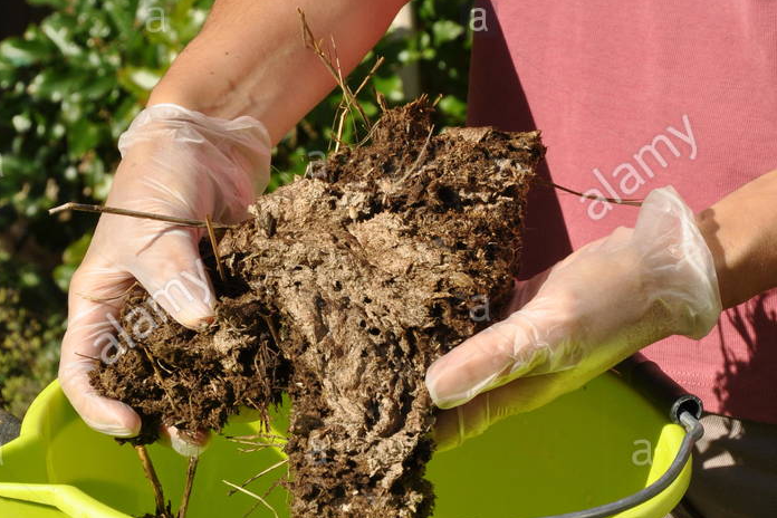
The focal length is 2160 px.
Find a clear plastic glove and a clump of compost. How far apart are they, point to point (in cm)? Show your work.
Clear plastic glove: pixel (159, 248), depth ≈ 104.6 cm
Clump of compost: pixel (346, 320), depth ≈ 97.9 cm
Offset across the image ≈ 9.7 cm
Depth offset = 104.6 - 97.9 = 6.7 cm
Distance = sqrt(offset across the image^2 + depth offset^2) = sqrt(9.7^2 + 6.7^2) = 11.8 cm
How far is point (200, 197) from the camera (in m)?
1.118
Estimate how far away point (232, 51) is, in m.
1.167
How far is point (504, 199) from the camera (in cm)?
102.1
